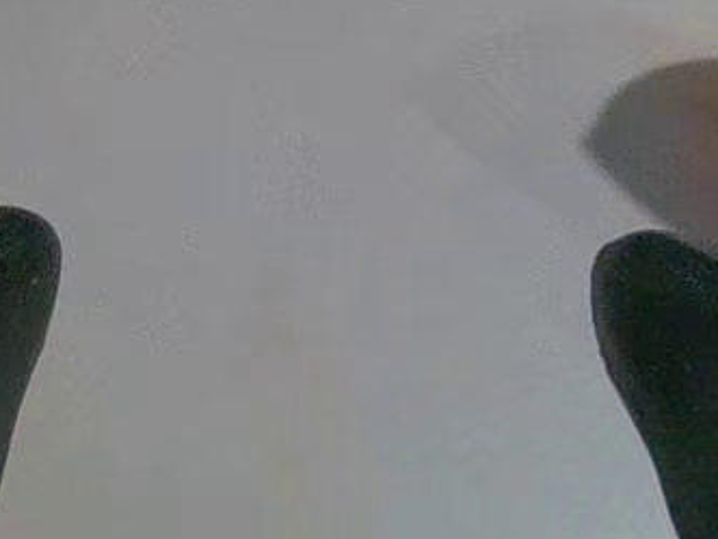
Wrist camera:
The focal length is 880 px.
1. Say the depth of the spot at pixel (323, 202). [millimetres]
302 millimetres
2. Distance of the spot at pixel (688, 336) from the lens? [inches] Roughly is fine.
4 inches
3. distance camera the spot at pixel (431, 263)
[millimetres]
287 millimetres
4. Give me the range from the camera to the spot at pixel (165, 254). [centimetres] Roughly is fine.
27 centimetres
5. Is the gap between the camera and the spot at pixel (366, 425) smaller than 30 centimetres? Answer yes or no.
yes
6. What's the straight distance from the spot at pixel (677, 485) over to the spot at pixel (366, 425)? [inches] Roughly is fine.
6 inches
